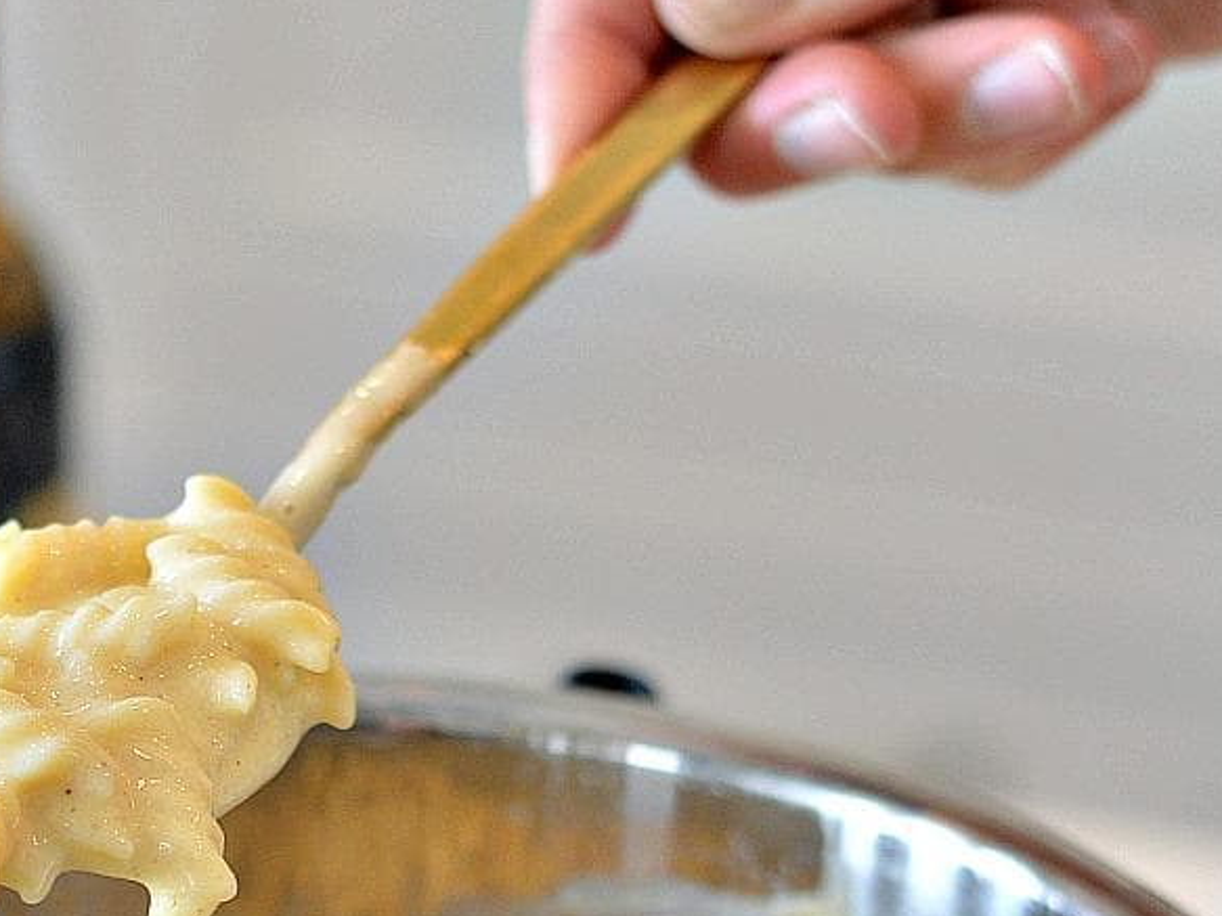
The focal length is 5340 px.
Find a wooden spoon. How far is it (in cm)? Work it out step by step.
Location: (508, 281)
Edges: (275, 514), (724, 66)
Size in pixels = √((724 − 275)² + (514 − 66)²) = 634 px
True size ≈ 9.2 cm
Depth = focal length × true size / size in pixels = 5340 × 9.2 / 634 = 77.5 cm
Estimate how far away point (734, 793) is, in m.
0.808
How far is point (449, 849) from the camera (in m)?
0.828
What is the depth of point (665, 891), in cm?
82.3
